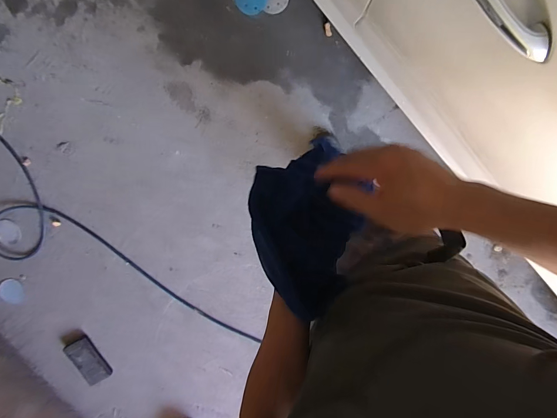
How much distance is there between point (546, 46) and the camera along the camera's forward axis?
0.451m

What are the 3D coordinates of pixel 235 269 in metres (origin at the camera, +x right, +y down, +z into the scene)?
(-0.179, 0.253, 1.377)

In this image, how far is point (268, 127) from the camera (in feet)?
4.294

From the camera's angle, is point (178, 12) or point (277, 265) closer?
point (277, 265)

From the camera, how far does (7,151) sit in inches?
52.78

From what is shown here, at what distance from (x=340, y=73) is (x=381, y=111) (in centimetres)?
21.4

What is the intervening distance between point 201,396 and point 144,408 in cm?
24.4

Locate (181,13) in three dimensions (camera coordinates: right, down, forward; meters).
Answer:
(-0.366, -0.742, 1.269)

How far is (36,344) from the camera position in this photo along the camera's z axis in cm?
128.7

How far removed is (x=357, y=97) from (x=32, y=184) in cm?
129.2

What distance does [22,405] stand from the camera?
1192mm

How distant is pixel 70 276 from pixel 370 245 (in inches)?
49.13

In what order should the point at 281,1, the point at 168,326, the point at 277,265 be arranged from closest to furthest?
the point at 277,265 < the point at 281,1 < the point at 168,326

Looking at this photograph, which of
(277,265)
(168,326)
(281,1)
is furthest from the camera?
(168,326)

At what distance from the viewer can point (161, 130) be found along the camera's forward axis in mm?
1310

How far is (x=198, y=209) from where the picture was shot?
1357 millimetres

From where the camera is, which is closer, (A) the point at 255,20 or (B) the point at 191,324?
(A) the point at 255,20

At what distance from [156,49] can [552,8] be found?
123.5 centimetres

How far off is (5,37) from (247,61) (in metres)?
0.927

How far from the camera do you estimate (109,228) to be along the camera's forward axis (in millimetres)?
1338

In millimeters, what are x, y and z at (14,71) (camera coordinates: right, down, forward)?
(-998, -521, 1272)

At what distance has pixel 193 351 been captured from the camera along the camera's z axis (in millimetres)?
1422
